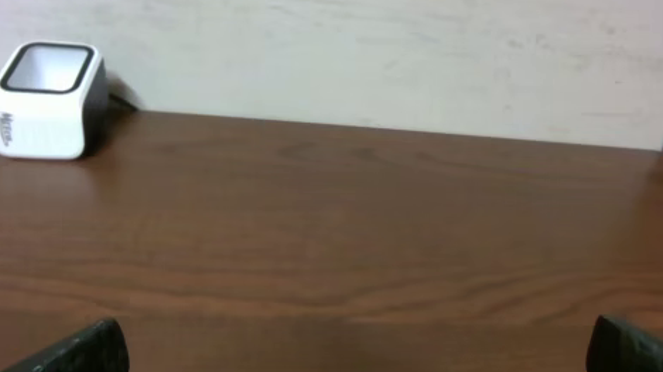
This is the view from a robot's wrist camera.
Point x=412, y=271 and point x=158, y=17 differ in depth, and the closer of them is point x=412, y=271.
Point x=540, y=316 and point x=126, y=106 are 20.5 inches apart.
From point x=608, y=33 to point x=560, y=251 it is 12.5 inches.
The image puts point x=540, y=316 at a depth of 12.9 inches.
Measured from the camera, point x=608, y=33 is 21.6 inches away.
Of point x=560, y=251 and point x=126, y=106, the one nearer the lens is point x=560, y=251.
